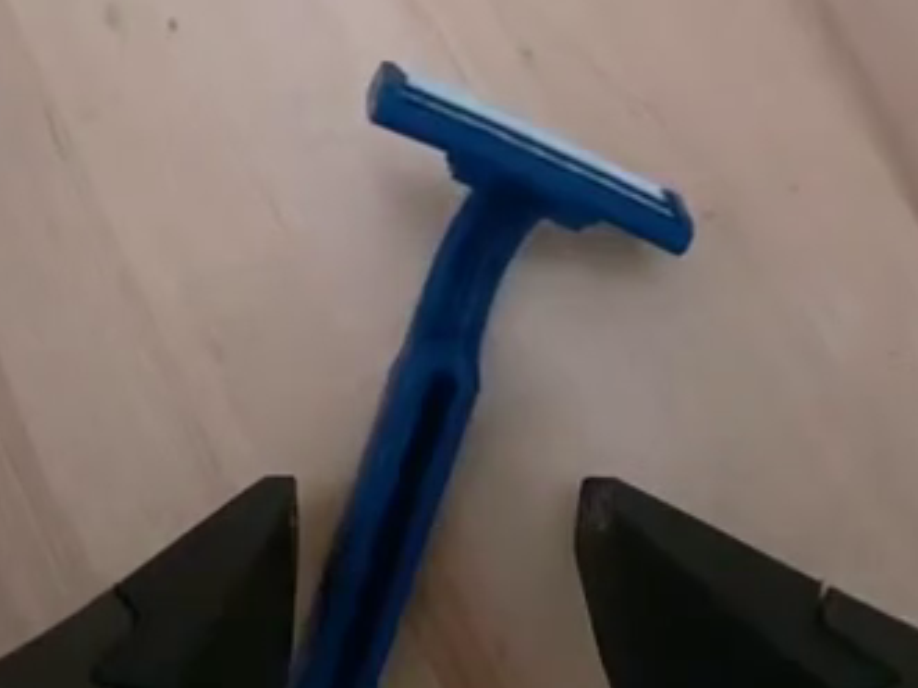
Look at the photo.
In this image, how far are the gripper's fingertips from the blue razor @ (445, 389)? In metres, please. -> 0.017
